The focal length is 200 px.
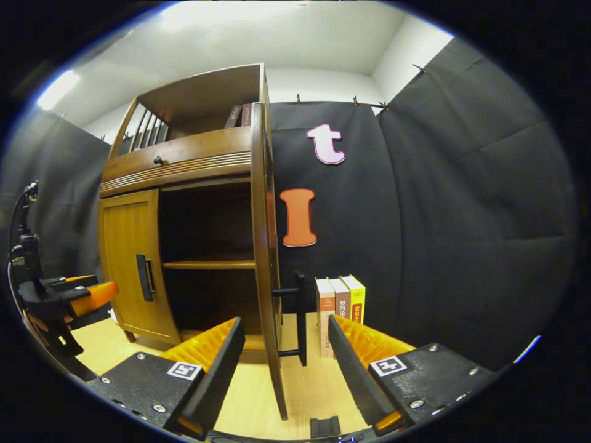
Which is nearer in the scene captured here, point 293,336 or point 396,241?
point 293,336

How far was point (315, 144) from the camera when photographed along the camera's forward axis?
1.043 m

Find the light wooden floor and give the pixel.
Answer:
(311, 381)

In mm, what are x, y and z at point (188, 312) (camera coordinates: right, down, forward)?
(-423, 417, 624)

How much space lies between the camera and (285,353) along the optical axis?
175mm

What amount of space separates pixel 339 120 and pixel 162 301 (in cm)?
134.2

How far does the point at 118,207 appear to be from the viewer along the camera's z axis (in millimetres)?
428

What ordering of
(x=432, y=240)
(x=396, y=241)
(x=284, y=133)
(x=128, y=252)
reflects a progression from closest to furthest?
(x=128, y=252)
(x=432, y=240)
(x=396, y=241)
(x=284, y=133)

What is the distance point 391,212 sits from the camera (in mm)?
976

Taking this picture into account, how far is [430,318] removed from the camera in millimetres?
687

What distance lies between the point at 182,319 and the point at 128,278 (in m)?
0.270

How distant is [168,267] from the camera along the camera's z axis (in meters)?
0.446

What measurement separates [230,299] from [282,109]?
130.1cm

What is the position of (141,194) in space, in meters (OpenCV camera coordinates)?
(-0.438, -0.092, 0.433)

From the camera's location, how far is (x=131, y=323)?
0.402 meters

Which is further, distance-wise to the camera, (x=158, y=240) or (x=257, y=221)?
(x=158, y=240)

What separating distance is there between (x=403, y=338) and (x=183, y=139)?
4.674 feet

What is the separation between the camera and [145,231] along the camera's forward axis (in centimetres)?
43.3
